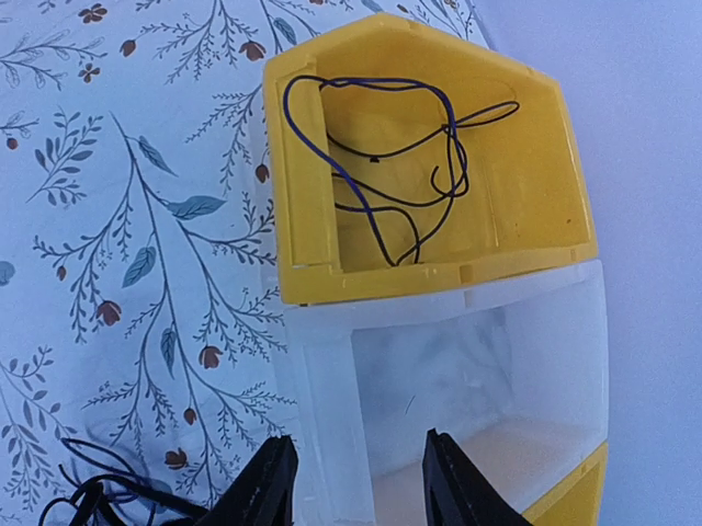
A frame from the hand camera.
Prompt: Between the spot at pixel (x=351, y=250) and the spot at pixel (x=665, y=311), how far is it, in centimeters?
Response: Estimated: 28.6 cm.

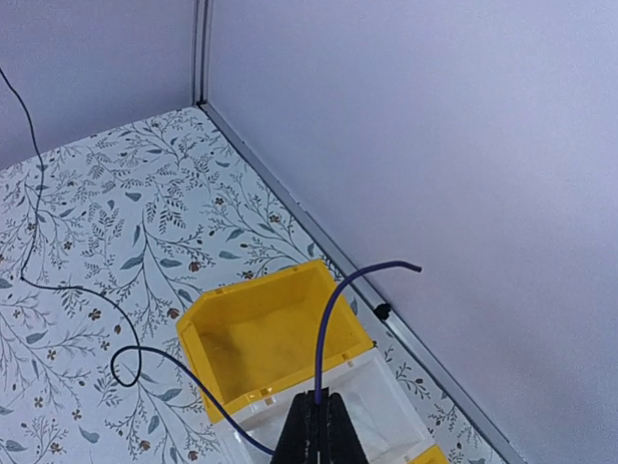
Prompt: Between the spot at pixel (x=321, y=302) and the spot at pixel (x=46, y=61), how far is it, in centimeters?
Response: Estimated: 65.2 cm.

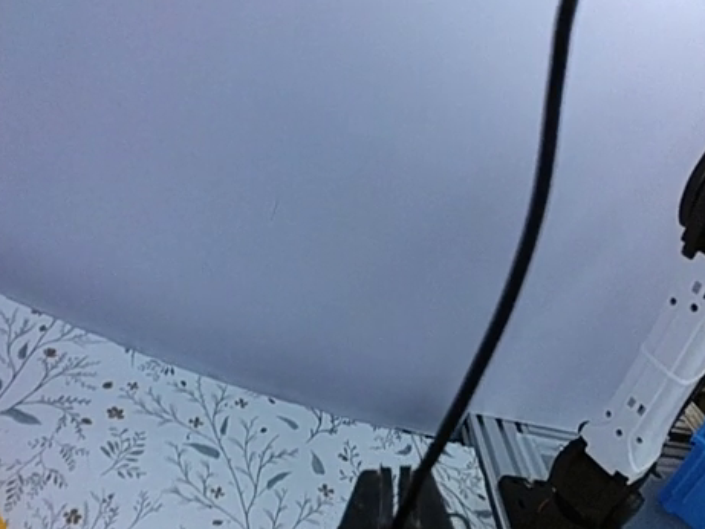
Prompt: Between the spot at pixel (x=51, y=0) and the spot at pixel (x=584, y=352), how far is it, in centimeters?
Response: Estimated: 76.6 cm.

